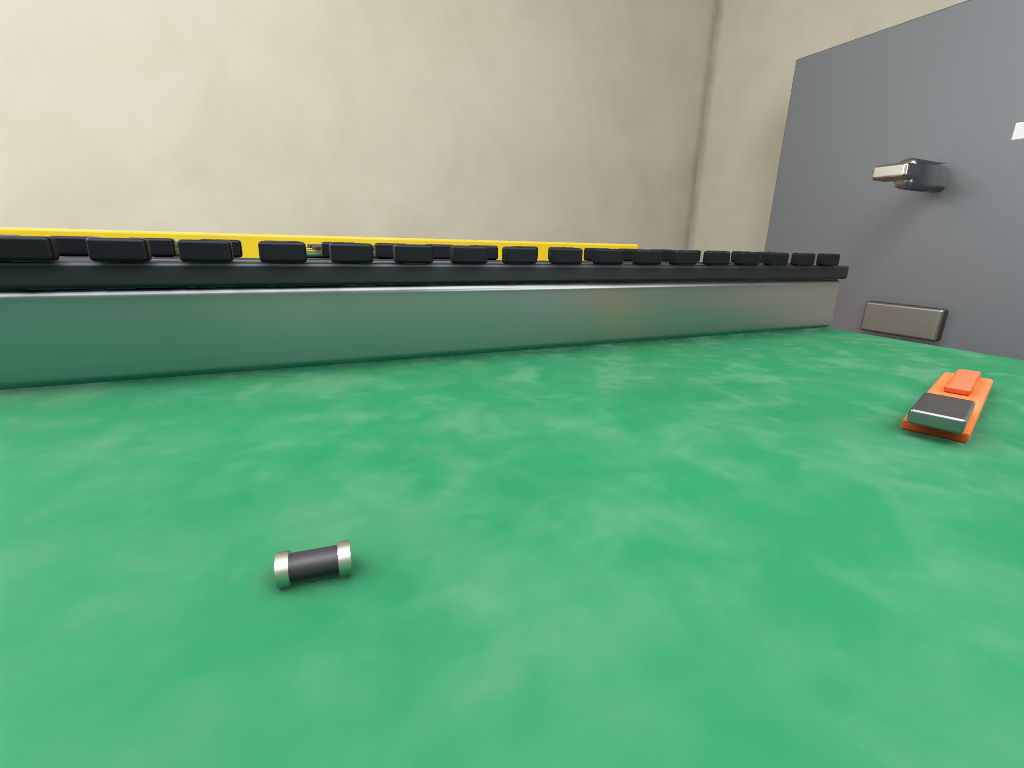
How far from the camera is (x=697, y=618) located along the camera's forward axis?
154 mm

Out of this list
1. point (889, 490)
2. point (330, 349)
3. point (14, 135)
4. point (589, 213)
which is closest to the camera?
point (889, 490)

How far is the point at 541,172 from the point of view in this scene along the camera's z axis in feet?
7.097

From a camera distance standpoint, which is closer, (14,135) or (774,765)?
(774,765)

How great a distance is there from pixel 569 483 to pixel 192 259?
0.339 m

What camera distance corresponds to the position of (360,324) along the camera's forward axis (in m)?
0.448

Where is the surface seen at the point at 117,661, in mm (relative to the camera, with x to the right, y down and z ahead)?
(-110, 78, 134)

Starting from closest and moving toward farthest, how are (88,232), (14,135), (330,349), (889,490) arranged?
(889,490), (330,349), (88,232), (14,135)

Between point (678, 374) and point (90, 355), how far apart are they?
491 millimetres

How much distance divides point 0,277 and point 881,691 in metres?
0.524

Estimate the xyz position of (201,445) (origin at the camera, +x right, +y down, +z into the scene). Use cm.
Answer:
(-17.7, 3.5, 27.3)

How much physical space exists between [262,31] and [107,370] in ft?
5.893

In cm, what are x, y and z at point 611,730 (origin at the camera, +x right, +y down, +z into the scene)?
(2.5, 8.6, 11.8)

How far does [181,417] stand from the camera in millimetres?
314

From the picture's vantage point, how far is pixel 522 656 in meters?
0.139

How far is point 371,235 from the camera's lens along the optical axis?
6.347 feet

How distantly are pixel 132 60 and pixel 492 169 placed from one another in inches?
49.19

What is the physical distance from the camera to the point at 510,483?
23.8cm

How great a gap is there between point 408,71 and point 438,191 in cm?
43.7

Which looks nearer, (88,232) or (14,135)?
(88,232)

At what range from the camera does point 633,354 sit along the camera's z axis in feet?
1.738

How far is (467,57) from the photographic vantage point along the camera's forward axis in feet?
6.258

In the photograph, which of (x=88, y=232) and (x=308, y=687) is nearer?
(x=308, y=687)
